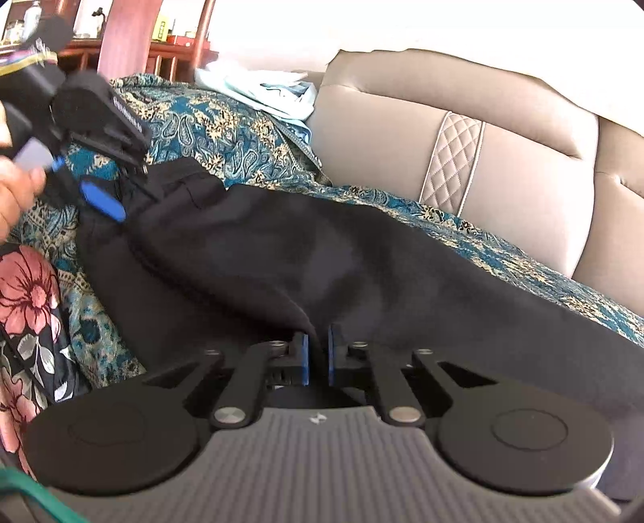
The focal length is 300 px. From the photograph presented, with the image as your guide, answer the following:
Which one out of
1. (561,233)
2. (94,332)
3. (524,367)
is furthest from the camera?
(561,233)

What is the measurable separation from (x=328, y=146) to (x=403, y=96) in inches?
8.39

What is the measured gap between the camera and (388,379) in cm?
7.0

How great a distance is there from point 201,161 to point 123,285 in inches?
11.85

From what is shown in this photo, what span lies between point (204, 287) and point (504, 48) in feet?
2.545

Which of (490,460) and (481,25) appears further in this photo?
(481,25)

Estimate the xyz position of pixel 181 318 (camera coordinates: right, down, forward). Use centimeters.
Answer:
(-8.1, 3.9, 15.9)

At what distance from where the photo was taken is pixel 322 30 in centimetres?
82.1

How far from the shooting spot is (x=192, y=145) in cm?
41.5

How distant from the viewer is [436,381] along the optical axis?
2.64 inches

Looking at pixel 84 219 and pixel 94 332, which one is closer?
pixel 94 332

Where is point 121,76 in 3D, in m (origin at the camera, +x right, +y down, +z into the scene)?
(-0.471, -0.420, 0.502)

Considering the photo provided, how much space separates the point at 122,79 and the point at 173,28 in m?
0.919

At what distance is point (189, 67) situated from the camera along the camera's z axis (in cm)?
62.6

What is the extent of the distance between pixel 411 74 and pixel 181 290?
0.659 meters

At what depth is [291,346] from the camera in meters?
0.102

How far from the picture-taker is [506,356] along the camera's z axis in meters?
0.158

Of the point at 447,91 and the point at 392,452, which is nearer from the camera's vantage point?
the point at 392,452

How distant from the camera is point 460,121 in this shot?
0.529 m

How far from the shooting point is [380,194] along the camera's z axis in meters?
0.579

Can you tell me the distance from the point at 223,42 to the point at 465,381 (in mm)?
1484

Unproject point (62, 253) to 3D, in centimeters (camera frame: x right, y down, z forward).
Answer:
(-25.9, 0.0, 21.8)

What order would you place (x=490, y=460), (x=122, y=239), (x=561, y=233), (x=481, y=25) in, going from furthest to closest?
(x=481, y=25) > (x=561, y=233) > (x=122, y=239) > (x=490, y=460)
